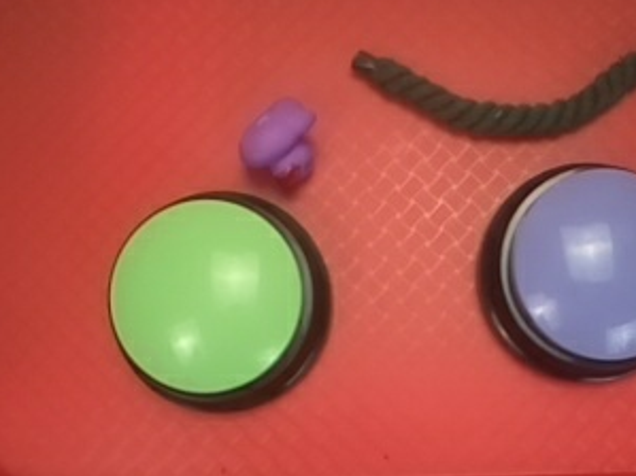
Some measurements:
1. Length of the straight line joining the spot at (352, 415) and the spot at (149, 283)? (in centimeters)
9.3 cm
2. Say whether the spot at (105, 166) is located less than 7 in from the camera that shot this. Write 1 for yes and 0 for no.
0
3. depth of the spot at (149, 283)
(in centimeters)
26.7 cm
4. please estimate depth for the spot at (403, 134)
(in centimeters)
30.1 cm
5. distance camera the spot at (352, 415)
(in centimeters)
27.8 cm
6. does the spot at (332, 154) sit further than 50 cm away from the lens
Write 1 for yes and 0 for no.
0
